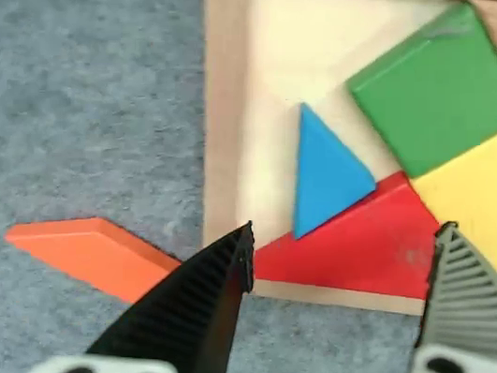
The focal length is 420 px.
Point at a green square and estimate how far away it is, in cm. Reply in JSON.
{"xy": [439, 91], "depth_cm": 11.3}
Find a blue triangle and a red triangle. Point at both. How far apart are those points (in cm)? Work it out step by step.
Blue triangle: at (328, 176), depth ≈ 13.1 cm
Red triangle: at (344, 268), depth ≈ 14.9 cm
Gap in the image plane ≈ 3.3 cm
Depth gap = 14.9 - 13.1 = 1.8 cm
Distance = sqrt(gap in the image plane^2 + depth gap^2) = sqrt(3.3^2 + 1.8^2) = 3.8 cm
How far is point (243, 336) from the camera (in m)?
0.19
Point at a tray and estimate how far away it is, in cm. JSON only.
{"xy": [218, 91], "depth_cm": 12.0}
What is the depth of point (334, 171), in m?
0.13
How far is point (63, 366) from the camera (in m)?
0.07
